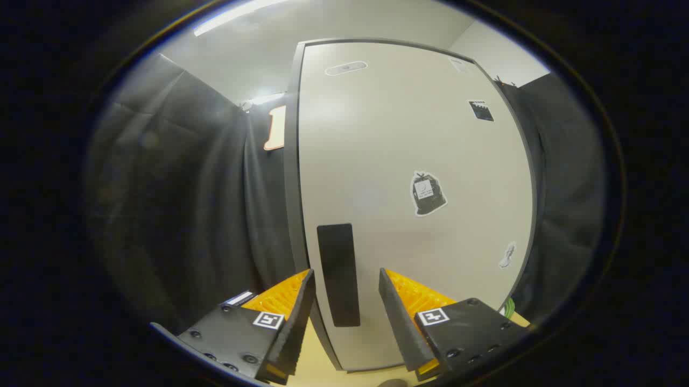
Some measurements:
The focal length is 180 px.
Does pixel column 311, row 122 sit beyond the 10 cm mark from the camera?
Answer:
Yes
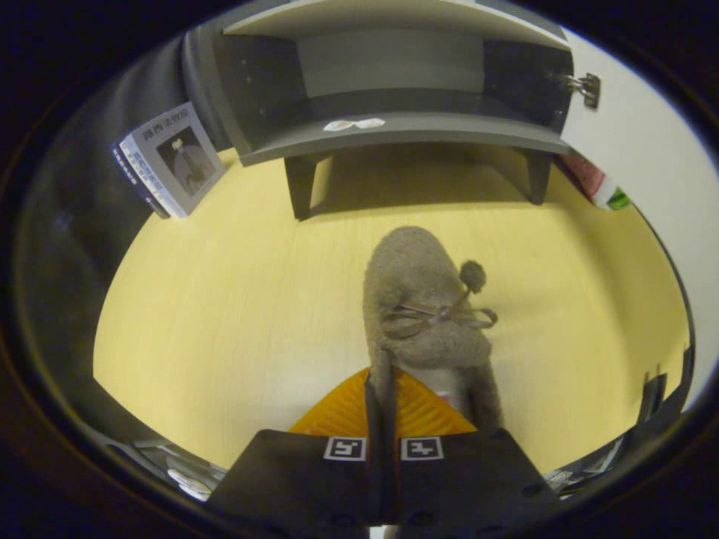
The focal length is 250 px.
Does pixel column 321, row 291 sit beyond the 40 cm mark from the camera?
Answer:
No
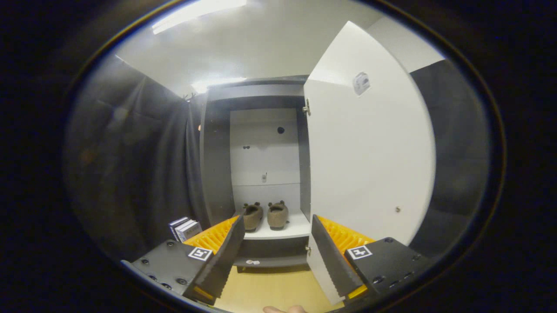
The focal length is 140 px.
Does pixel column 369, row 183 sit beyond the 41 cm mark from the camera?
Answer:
No
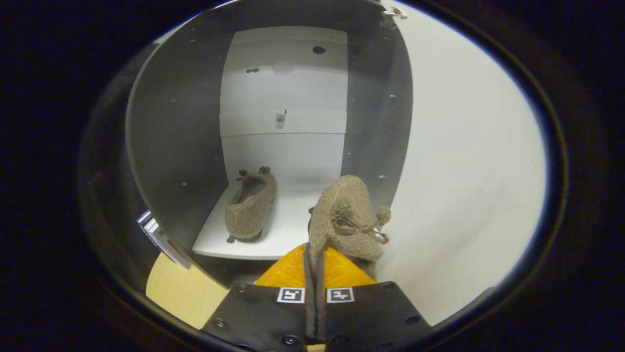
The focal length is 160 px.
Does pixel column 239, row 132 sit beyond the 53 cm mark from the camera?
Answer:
No
